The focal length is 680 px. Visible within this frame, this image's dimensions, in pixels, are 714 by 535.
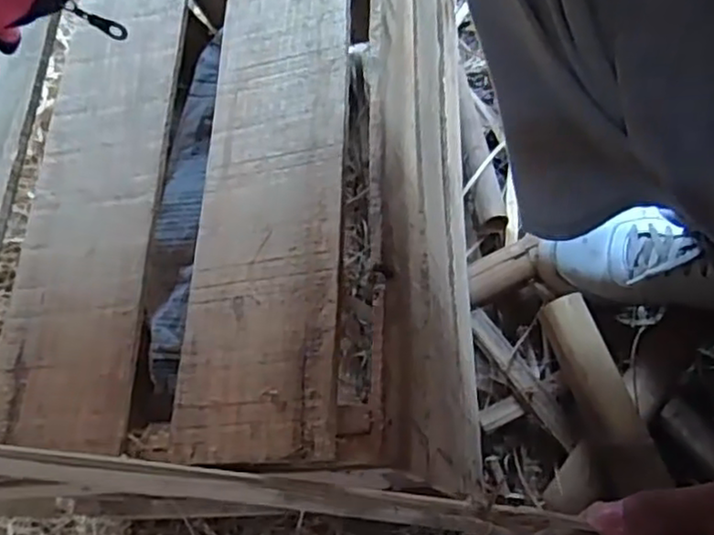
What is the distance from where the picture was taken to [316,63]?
43.8 centimetres

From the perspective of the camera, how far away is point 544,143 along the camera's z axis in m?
0.453

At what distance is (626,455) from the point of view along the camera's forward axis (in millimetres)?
580

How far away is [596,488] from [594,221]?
0.245 m

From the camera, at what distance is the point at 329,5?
0.454 meters

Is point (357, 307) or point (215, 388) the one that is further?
point (357, 307)

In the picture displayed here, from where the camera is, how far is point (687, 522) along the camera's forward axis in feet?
0.941

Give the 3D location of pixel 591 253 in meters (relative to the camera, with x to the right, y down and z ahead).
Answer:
(0.225, -0.014, 0.635)

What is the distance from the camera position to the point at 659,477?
57.3cm

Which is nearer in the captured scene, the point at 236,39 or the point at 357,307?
the point at 236,39

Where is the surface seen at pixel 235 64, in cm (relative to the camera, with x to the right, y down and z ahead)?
(-8.1, -13.7, 46.3)

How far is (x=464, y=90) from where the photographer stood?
850 mm

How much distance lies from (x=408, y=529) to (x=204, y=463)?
371 millimetres

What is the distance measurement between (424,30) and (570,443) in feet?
1.396

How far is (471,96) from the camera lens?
85.5 centimetres

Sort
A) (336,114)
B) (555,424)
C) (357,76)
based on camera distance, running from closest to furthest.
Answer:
(336,114) < (555,424) < (357,76)

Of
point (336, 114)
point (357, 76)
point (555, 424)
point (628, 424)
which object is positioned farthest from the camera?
point (357, 76)

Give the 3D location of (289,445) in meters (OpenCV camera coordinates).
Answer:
(-0.033, 0.089, 0.345)

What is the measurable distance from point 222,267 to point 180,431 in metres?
0.094

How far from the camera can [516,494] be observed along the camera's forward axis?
2.212 ft

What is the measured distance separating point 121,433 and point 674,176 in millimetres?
334

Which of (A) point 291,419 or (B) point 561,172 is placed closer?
(A) point 291,419

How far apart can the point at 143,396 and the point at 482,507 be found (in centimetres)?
45.8
